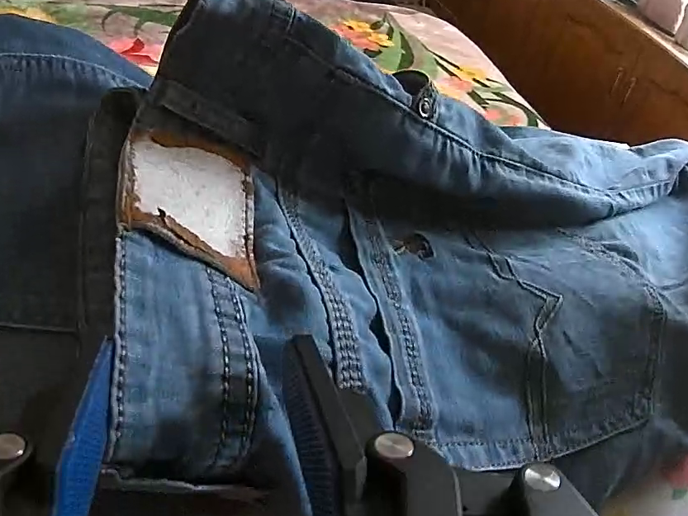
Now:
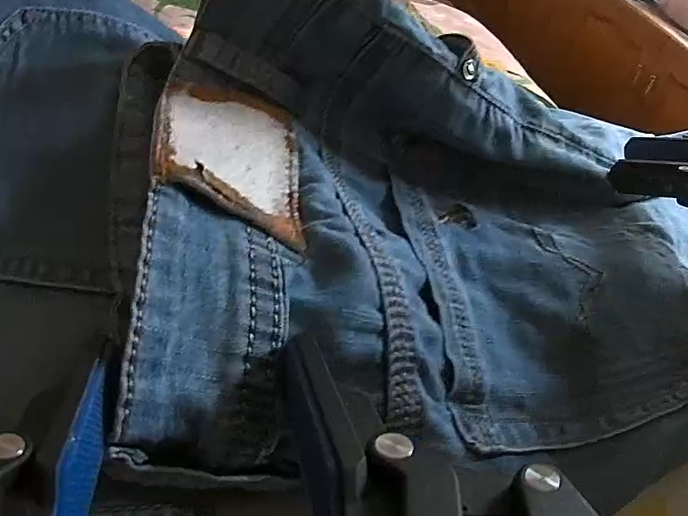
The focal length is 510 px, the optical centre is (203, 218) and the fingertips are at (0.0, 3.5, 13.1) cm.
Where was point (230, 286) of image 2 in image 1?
[199, 317]
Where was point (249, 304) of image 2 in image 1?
[220, 333]
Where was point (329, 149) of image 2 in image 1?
[286, 189]
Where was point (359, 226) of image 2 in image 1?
[312, 264]
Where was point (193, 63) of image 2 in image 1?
[156, 110]
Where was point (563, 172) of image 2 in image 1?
[523, 199]
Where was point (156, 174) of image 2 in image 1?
[122, 221]
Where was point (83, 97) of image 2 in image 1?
[53, 145]
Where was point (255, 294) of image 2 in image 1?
[223, 324]
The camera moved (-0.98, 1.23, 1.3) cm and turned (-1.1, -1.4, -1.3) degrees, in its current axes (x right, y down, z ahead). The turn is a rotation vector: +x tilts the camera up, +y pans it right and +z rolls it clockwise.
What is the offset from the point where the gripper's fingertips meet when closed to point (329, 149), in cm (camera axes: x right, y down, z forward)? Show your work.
Same point in image 1: (286, 189)
Lens distortion: too large to triangulate
Depth by eye ≈ 20.1 cm
Right of the camera ≈ 5.1 cm
Down from the camera ≈ -2.8 cm
From the fingertips = (right, down, depth) - fingertips = (5.1, -2.8, 20.1) - (0.0, 3.5, 13.1) = (5.1, -6.3, 7.0) cm
Would the fingertips close on that exact spot? no
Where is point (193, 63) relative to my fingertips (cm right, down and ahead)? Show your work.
Same point in image 1: (156, 110)
Lens distortion: too large to triangulate
Depth by eye ≈ 19.3 cm
Right of the camera ≈ -0.4 cm
Down from the camera ≈ -6.1 cm
From the fingertips = (right, down, depth) - fingertips = (-0.4, -6.1, 19.3) - (0.0, 3.5, 13.1) = (-0.4, -9.6, 6.2) cm
Would the fingertips close on that exact spot? no
